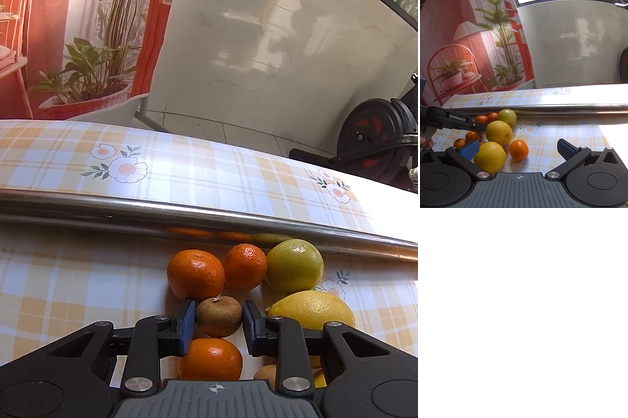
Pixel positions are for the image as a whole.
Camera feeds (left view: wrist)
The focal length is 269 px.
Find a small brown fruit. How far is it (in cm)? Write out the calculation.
Pixel: (218, 316)
Edge pixels: (218, 295), (218, 338)
Size in the image = 338 - 295 = 43 px
Actual size ≈ 2.4 cm
Depth = focal length × actual size / size in the image = 269 × 2.4 / 43 = 15.0 cm
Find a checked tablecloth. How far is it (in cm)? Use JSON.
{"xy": [43, 279], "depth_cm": 15.9}
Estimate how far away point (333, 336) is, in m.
0.083
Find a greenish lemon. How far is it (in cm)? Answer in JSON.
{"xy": [294, 266], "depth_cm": 18.5}
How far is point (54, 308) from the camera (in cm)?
15.1
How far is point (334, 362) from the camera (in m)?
0.074
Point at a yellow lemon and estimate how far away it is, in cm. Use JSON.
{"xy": [311, 309], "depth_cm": 15.5}
